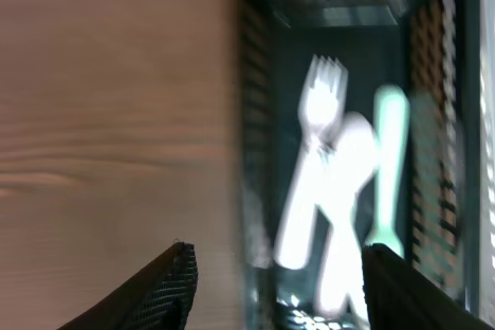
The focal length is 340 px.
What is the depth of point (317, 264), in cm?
27.7
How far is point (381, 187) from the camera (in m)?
0.269
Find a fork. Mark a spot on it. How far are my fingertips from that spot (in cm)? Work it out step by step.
Where the fingertips would meet: at (269, 262), depth ≈ 9.5 cm
Fork: at (324, 93), depth ≈ 27.2 cm
Forward = object depth - fingertip depth = 27.2 - 9.5 = 17.7 cm
Right of the fingertips ≈ 4.1 cm
Down from the fingertips ≈ -7.1 cm
Straight-line distance = √(forward² + right² + down²) = √(17.7² + 4.1² + (-7.1)²) = 19.5 cm
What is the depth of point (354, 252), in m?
0.274
